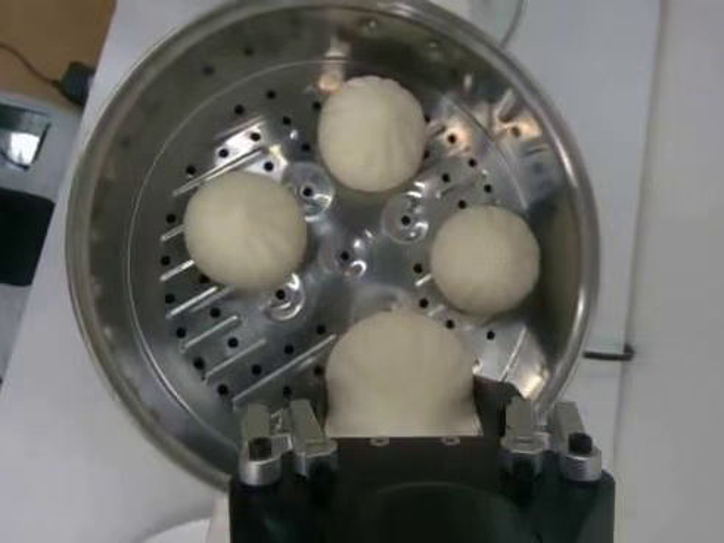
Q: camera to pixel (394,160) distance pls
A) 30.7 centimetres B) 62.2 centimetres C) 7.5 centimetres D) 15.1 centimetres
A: A
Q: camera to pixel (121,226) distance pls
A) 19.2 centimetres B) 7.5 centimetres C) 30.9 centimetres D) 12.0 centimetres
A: C
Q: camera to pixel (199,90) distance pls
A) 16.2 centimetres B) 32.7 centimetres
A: B
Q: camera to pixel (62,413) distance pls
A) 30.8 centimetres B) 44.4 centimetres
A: B
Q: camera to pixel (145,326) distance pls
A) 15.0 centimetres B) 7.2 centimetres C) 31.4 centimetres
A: C
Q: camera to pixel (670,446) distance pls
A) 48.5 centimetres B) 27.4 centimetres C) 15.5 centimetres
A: A
